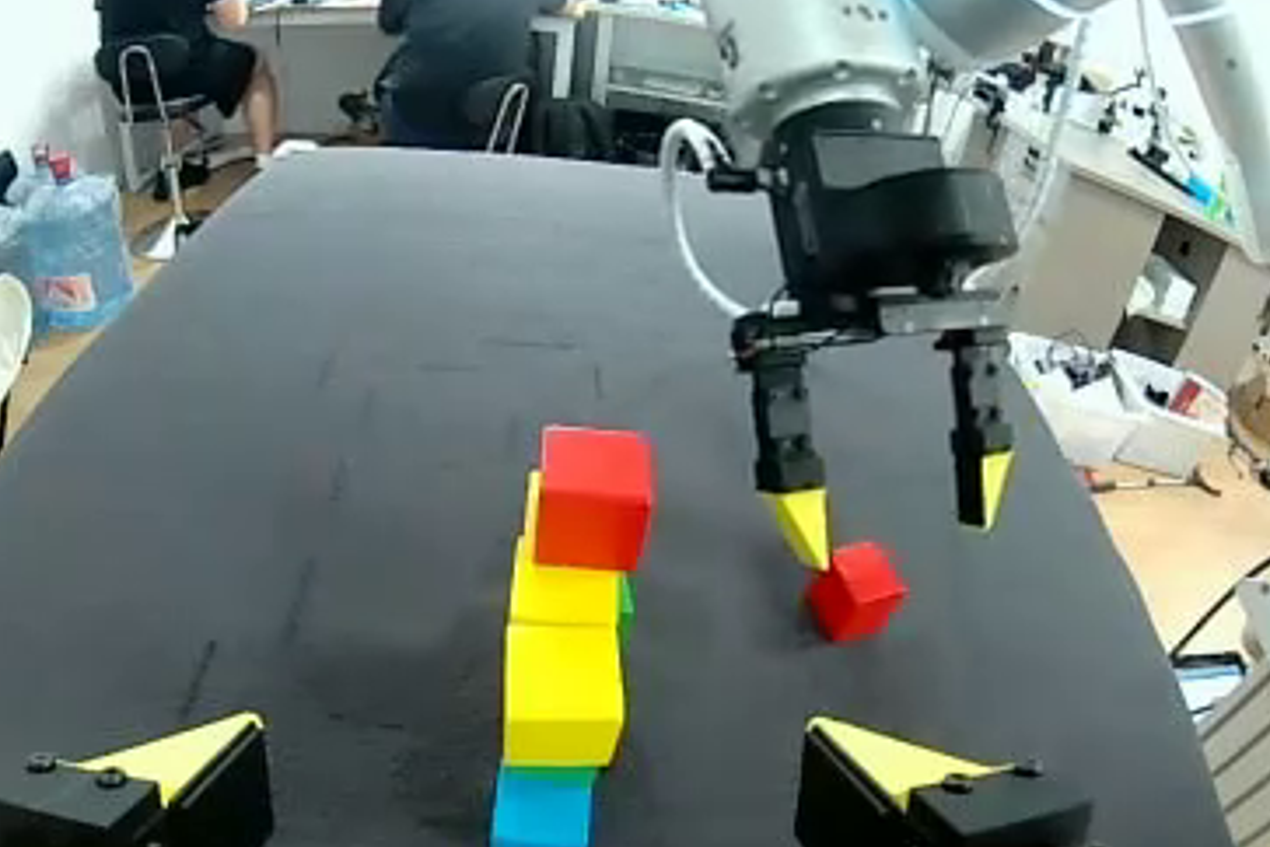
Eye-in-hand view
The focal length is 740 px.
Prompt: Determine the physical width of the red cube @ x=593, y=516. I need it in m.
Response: roughly 0.030 m

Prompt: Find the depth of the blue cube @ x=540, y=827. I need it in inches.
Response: roughly 8.3 in

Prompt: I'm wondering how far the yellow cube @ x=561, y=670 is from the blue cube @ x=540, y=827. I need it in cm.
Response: roughly 6.3 cm

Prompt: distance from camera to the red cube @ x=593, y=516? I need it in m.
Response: roughly 0.201 m

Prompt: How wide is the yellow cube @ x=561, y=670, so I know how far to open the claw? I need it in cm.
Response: roughly 3.0 cm

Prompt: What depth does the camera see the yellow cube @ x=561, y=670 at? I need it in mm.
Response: roughly 190 mm

